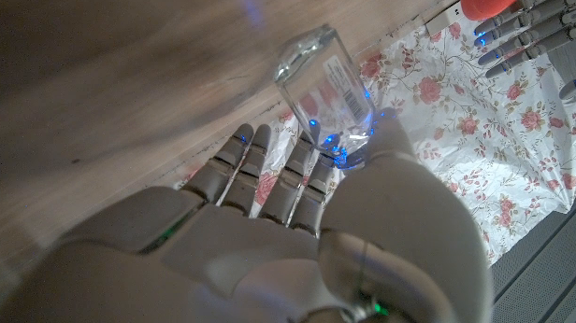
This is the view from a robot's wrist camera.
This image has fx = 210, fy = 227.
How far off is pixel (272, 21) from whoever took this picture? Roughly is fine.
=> 9 cm
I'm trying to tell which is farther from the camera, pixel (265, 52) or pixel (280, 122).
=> pixel (280, 122)
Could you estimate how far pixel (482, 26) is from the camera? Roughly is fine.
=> 32 cm
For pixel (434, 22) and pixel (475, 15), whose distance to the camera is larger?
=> pixel (434, 22)
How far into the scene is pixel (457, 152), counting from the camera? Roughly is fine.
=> 66 cm
